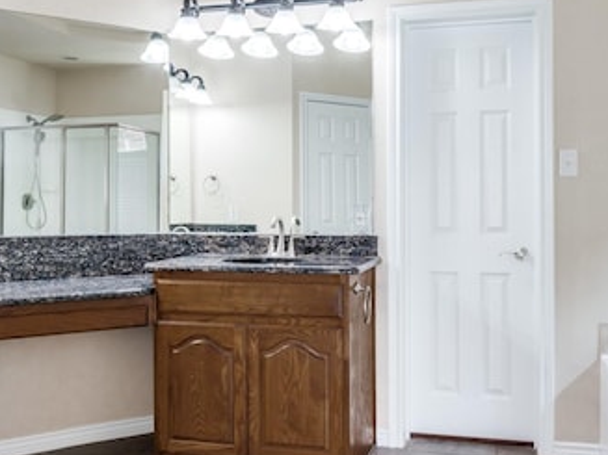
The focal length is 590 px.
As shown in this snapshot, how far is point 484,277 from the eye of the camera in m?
2.74

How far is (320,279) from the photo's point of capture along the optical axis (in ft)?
7.48

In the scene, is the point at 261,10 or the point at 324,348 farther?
the point at 261,10

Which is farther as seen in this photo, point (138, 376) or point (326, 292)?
point (138, 376)

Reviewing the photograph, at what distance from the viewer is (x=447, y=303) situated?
9.19ft

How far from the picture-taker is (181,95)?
9.72 ft

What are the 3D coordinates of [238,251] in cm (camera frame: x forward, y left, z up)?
(291, 31, -12)

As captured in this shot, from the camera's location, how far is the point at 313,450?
2.31m

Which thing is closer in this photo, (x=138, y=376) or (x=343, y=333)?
(x=343, y=333)

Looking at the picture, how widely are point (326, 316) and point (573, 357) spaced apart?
1108mm

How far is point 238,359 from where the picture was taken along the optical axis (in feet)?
7.86

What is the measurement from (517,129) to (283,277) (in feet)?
4.27

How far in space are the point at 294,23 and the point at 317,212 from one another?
0.89 meters

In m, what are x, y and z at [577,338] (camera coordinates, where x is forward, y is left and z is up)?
(2.46, -1.18, -0.48)

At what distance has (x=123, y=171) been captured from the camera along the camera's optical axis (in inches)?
114

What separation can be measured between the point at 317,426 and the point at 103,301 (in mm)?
975

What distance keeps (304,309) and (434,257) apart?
0.82 m

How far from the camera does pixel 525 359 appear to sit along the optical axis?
2685 mm

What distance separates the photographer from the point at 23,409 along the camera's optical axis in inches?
110

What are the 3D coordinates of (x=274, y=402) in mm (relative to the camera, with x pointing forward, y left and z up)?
(2361, 112, -691)

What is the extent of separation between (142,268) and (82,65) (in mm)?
989
